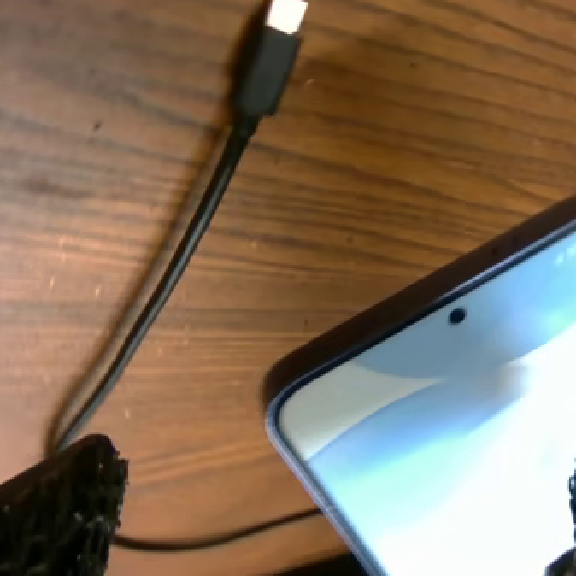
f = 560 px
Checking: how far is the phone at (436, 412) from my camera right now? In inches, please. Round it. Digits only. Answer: 4
